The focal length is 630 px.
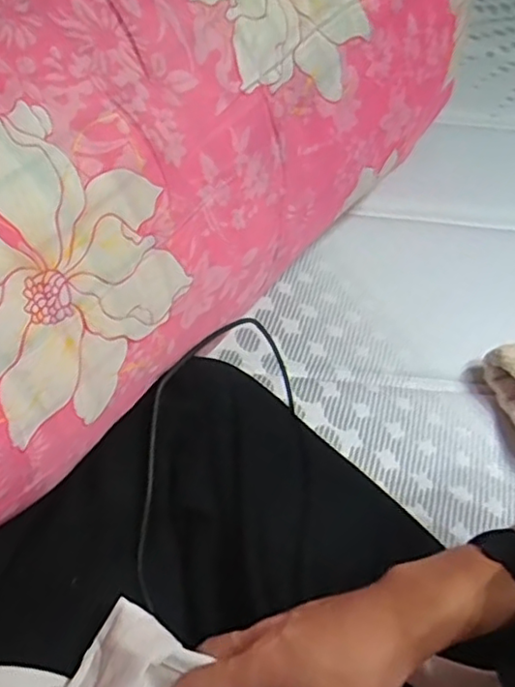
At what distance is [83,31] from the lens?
15.98 inches

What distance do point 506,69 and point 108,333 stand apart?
1.10m

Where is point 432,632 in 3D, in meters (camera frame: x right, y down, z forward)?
(0.092, 0.156, 0.364)

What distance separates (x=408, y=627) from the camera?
367 millimetres

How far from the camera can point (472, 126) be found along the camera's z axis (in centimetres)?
106.7

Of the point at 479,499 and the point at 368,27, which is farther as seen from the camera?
the point at 479,499

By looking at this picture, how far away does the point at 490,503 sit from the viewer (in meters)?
0.65

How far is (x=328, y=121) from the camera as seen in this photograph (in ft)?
1.79

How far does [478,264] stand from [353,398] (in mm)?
351

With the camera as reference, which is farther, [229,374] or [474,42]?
[474,42]

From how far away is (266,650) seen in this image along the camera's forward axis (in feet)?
1.23

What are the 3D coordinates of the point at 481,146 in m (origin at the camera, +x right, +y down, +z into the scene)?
(0.348, -0.315, 1.032)

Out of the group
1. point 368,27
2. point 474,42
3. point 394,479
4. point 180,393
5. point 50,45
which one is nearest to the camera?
point 50,45

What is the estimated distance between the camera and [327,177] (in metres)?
0.58

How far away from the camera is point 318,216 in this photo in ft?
1.97

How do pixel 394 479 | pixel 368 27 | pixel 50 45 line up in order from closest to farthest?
pixel 50 45 → pixel 368 27 → pixel 394 479

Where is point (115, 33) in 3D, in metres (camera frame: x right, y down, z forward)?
(-0.099, -0.216, 0.415)

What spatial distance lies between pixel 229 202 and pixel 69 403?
0.19 m

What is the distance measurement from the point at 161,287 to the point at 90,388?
8.8 cm

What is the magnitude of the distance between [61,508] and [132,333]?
0.15 m

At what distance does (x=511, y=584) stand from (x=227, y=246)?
0.29 m

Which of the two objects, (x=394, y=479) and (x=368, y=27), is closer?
(x=368, y=27)

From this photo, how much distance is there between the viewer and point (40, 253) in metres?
0.38
